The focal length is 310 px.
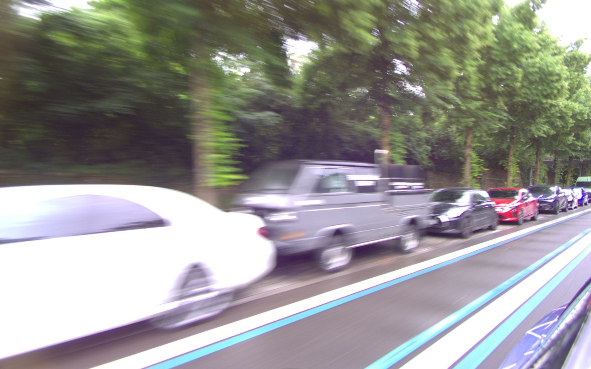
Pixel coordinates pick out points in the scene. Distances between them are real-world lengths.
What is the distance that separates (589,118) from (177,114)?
29.6 meters

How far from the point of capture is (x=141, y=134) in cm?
1257

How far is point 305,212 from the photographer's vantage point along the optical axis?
4.77 m

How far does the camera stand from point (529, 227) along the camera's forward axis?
1070 cm

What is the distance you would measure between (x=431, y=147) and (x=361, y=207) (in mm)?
21883

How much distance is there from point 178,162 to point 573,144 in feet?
126

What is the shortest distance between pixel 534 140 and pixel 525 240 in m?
25.0

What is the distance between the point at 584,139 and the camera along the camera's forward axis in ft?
101

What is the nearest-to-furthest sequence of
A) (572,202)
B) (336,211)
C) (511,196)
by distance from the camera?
(336,211) < (511,196) < (572,202)

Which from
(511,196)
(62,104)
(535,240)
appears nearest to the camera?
(535,240)

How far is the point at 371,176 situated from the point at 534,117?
21.0m

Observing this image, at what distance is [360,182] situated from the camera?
18.7 ft

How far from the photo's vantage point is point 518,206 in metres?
11.8

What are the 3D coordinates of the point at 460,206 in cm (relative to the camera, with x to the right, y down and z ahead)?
(482, 71, 874)

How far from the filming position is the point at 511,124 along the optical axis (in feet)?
68.8

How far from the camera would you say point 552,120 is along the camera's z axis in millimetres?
22562

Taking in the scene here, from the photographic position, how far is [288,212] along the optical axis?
4810 millimetres

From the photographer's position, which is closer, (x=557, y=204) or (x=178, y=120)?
(x=178, y=120)

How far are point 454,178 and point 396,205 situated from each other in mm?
25677

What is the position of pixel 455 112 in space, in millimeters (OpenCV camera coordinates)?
(8383, -3389, 15676)

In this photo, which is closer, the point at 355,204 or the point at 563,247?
the point at 355,204

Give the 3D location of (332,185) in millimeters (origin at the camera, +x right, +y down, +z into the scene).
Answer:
(790, 91, 5839)

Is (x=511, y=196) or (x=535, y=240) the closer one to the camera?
(x=535, y=240)
